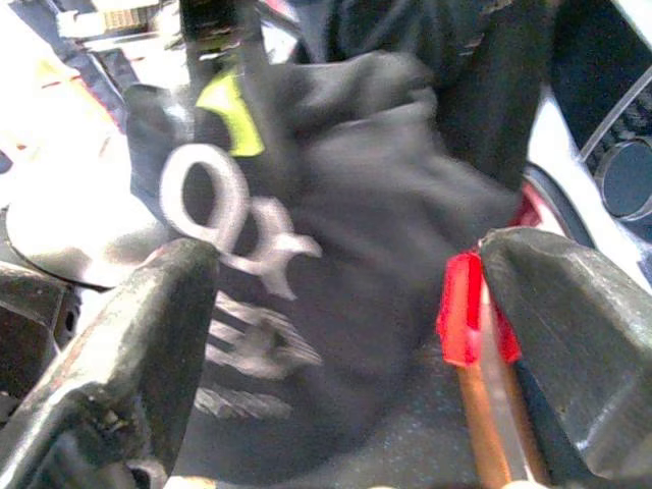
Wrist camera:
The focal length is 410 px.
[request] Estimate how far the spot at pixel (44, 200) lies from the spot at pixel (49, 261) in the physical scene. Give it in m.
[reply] 0.038
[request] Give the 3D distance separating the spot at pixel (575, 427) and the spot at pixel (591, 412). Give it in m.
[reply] 0.006
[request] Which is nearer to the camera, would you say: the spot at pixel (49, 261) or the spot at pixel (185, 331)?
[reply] spot at pixel (185, 331)
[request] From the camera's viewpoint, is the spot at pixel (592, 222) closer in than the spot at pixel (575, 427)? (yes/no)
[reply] No
